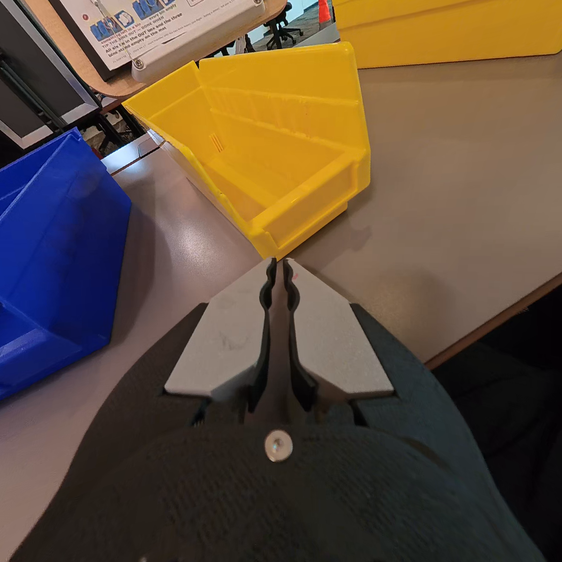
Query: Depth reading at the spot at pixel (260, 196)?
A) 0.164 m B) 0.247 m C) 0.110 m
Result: B
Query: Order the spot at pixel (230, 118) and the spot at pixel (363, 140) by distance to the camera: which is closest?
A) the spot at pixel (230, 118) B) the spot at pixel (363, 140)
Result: B
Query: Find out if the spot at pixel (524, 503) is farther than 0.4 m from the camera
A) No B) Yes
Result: A
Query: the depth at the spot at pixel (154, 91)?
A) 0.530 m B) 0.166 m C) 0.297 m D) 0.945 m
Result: C
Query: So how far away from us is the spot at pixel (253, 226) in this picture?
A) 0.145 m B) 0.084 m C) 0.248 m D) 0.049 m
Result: A
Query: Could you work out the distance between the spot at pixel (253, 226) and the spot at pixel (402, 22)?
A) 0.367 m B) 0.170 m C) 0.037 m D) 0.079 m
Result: A
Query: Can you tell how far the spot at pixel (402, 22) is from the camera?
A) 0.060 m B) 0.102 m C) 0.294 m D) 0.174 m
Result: C
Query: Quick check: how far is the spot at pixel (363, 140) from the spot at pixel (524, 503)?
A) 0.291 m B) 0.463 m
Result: A
